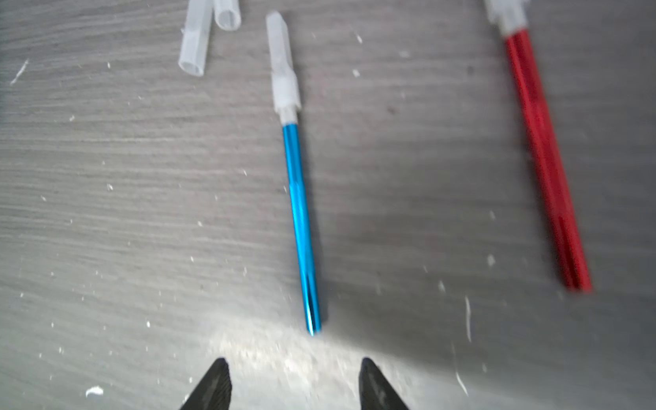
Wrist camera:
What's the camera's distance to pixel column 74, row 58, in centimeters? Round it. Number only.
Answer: 16
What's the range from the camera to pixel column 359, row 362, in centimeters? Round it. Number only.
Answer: 13
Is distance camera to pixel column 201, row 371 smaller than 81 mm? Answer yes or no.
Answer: No.
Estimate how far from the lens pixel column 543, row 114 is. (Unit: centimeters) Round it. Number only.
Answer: 11
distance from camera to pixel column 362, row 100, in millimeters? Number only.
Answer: 129
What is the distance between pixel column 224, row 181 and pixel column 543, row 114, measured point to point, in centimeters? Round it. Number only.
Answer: 14
